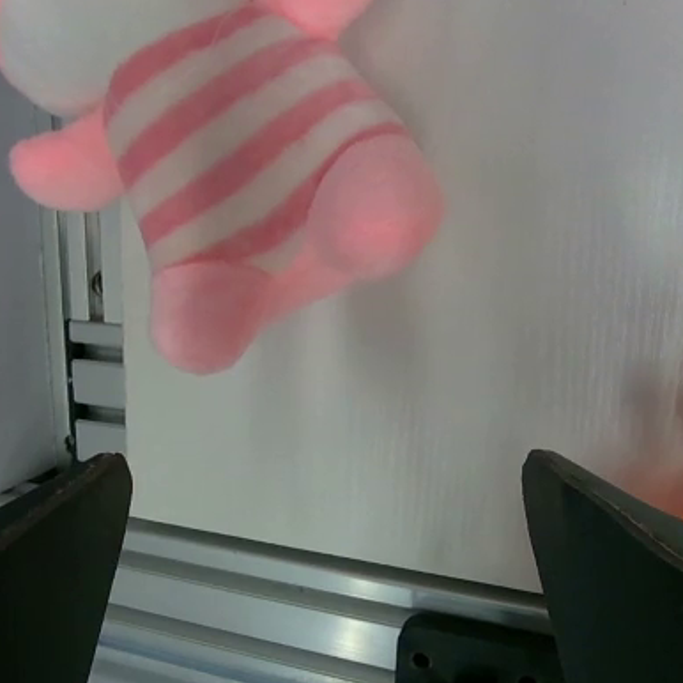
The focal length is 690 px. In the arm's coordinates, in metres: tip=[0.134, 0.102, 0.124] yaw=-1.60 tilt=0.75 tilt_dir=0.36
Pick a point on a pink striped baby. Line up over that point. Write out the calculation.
Pink striped baby: pixel (237, 153)
Where the gripper would land: (430, 379)
Error right in the image ≈ -0.041 m
Error up in the image ≈ 0.074 m
Image right, in the arm's axes = (cos(yaw), sin(yaw)) = (cos(-1.60), sin(-1.60)) = (-0.029, -1.000)
Image up, in the arm's axes = (-sin(yaw), cos(yaw)) = (1.000, -0.029)
Move = error right × image right + error up × image up = -0.041 × (-0.029, -1.000) + 0.074 × (1.000, -0.029) = (0.075, 0.039) m
New position = tip + move = (0.134, 0.102) + (0.075, 0.039) = (0.209, 0.141) m
Distance to move = √(0.075² + 0.039²) = 0.085 m
Lined up before the move (within 0.02 m)? 0.085 ≥ 0.02, so no
